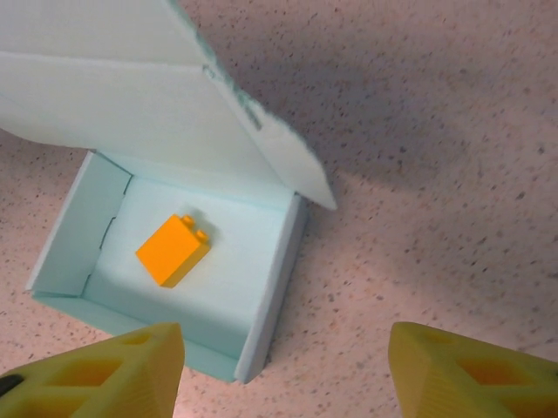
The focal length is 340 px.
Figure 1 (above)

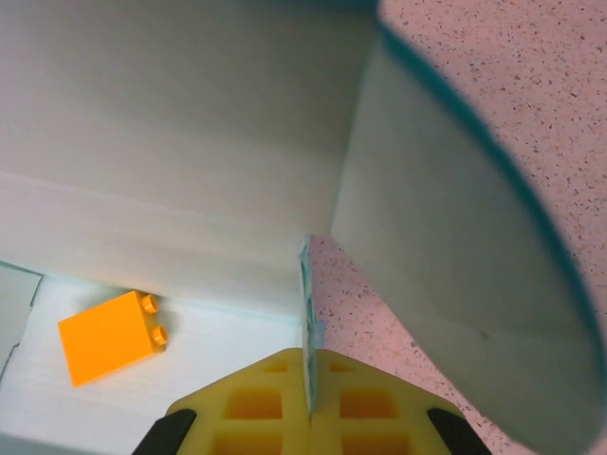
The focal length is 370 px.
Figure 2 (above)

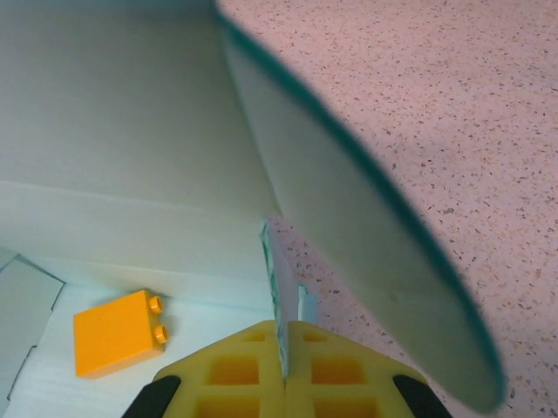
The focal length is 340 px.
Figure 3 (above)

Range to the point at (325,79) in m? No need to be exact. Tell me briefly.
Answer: About 0.29 metres from the camera.
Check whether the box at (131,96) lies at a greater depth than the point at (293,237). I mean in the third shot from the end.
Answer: Nope.
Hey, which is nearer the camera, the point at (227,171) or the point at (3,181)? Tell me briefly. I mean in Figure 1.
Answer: Looks like the point at (227,171).
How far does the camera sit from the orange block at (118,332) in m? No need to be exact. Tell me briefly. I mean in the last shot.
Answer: That's 0.16 metres.
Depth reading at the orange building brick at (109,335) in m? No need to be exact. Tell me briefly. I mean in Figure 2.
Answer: 0.17 metres from the camera.
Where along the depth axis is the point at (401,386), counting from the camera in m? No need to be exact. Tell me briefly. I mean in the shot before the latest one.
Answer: The camera is 0.07 metres from the point at (401,386).
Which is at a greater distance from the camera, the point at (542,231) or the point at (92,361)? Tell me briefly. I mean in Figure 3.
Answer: I'd go with the point at (542,231).
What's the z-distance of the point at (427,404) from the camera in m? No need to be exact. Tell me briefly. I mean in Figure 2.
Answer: Estimated at 0.06 metres.
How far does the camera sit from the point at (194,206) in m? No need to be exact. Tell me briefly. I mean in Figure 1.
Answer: It's 0.25 metres away.
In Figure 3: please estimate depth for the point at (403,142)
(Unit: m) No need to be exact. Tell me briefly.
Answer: Around 0.25 metres.
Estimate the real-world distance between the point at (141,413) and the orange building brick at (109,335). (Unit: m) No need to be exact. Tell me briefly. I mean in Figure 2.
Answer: roughly 0.04 metres
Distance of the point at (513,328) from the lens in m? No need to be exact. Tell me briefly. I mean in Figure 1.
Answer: Its depth is about 0.18 metres.
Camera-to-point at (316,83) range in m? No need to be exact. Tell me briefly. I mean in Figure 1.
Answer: It's 0.25 metres away.
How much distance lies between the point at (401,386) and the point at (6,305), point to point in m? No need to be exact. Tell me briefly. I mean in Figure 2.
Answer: About 0.20 metres.
